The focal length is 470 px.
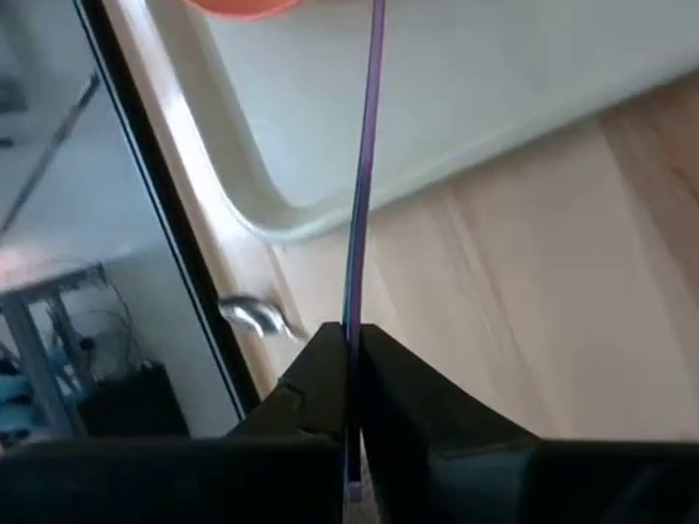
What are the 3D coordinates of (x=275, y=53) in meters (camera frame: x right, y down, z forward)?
(-0.044, -0.124, 0.278)

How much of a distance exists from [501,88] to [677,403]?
0.149m

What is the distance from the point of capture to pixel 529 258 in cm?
22.0

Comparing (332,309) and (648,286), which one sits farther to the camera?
(332,309)

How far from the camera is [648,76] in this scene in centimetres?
15.5

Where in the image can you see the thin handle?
[360,219]

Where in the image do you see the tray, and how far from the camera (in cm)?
[462, 102], 21.6 cm

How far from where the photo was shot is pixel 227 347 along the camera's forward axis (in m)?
0.416

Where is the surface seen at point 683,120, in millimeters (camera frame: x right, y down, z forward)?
(115, -49, 170)

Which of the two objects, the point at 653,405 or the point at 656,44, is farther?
the point at 653,405

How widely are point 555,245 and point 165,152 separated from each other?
0.316m

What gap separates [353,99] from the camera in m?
0.252

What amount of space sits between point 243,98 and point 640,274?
0.243 metres

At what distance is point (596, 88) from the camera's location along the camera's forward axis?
0.165 meters

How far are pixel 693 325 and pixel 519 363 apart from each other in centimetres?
7.5

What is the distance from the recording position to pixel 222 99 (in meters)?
0.308

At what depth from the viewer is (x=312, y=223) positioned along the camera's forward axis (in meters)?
0.273

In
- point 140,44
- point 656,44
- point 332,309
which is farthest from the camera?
point 140,44

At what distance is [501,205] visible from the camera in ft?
0.723
